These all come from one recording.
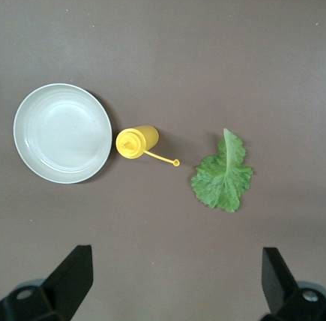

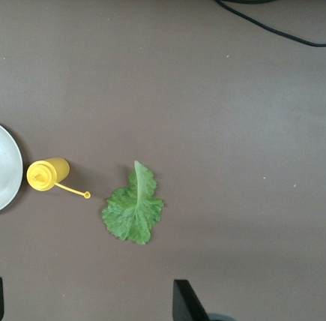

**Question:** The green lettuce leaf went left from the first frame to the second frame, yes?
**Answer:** Yes.

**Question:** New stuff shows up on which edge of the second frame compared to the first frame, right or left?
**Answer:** Right.

